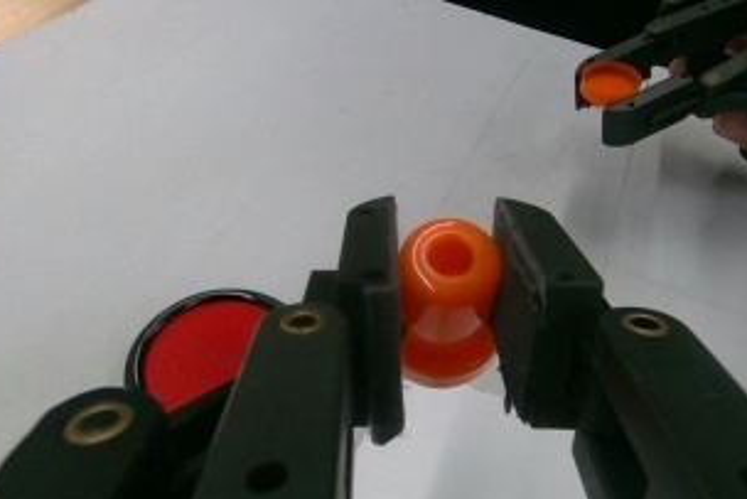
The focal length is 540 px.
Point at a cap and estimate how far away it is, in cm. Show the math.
Location: (608, 82)
Endpoints: (581, 84), (640, 84)
Apparent size = 640 - 581 = 59 px
Real size ~ 2.7 cm
Depth = focal length * real size / apparent size = 540 * 2.7 / 59 = 24.7 cm
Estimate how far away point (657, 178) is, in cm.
33.6
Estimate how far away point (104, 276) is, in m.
0.233
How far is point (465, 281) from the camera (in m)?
0.096
